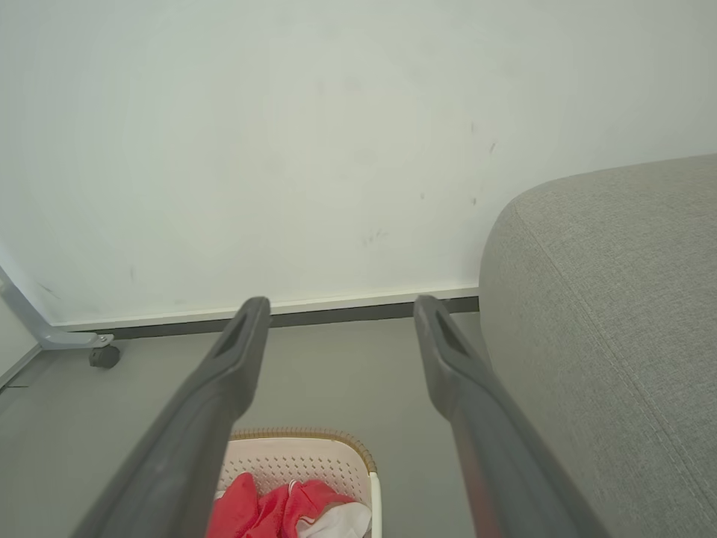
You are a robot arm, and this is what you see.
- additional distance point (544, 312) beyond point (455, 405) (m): 0.263
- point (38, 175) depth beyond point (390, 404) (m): 0.095
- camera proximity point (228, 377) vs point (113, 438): point (228, 377)
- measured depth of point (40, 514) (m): 0.554
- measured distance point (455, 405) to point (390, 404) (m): 0.577
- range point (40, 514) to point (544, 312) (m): 0.828
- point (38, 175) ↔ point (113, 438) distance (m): 0.535
